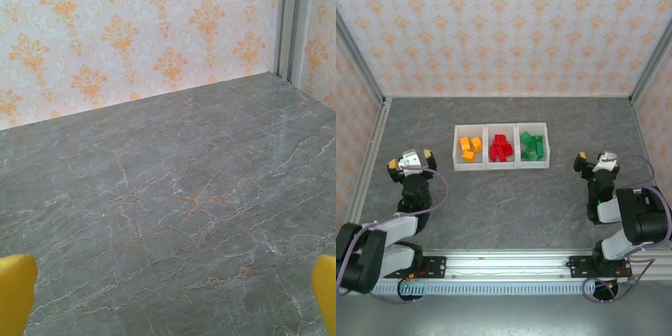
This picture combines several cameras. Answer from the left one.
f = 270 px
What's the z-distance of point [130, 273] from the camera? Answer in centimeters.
20.3

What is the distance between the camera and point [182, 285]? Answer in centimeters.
19.0

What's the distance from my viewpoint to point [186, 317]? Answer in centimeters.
17.2

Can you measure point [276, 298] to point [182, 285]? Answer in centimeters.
6.2

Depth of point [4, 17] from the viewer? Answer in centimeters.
39.0

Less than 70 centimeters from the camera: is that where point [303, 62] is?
yep

